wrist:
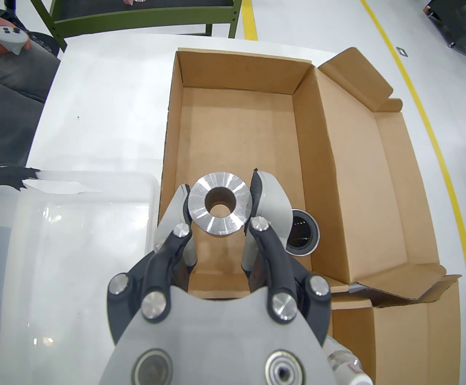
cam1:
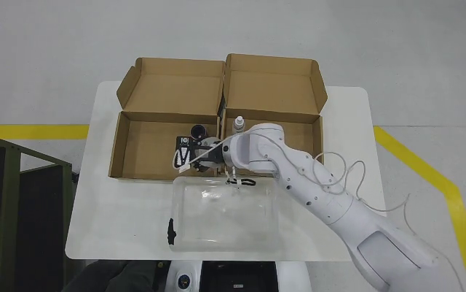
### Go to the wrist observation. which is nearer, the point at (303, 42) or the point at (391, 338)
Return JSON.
{"result": "point at (391, 338)"}

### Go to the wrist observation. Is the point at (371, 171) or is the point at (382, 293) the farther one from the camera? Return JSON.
{"result": "point at (371, 171)"}

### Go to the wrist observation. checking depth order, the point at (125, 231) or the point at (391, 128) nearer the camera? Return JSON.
{"result": "point at (125, 231)"}

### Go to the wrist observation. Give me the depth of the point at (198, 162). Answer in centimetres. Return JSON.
{"result_cm": 27.2}

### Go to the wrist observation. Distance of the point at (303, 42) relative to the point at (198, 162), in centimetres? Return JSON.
{"result_cm": 158.8}

